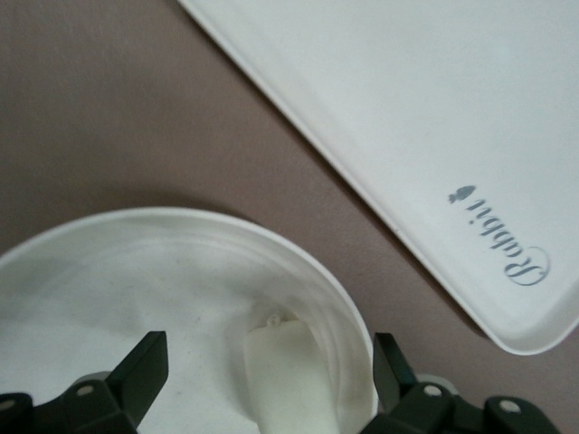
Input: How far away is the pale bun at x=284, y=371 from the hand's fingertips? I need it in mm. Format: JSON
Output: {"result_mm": 13}
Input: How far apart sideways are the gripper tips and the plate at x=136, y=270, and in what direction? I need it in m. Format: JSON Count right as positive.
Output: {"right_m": -0.059}
